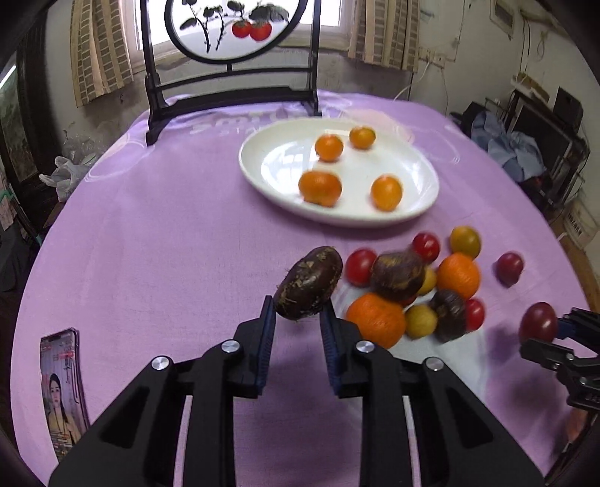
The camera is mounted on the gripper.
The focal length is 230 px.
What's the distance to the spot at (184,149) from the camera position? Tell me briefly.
Depth: 0.325 m.
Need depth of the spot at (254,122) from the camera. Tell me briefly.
Close to 0.383 m.
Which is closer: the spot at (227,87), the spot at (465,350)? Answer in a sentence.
I'd say the spot at (465,350).
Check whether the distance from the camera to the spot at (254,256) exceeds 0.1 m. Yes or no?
yes
